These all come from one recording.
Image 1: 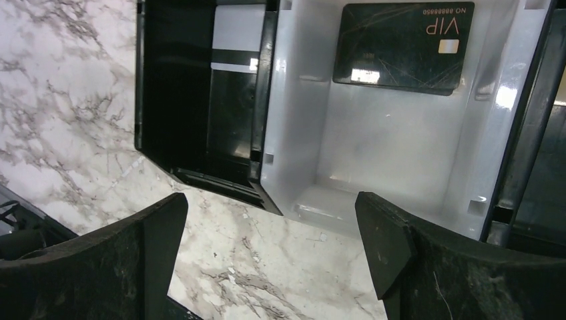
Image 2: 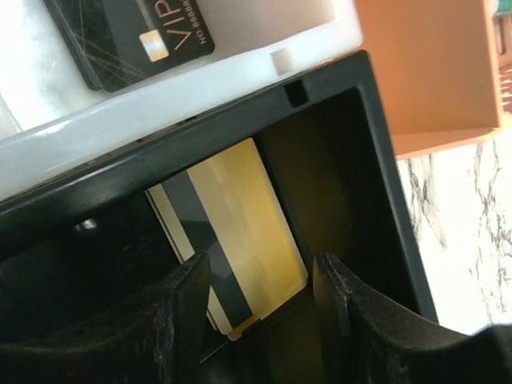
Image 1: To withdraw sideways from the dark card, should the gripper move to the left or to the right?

left

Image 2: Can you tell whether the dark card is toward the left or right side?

left

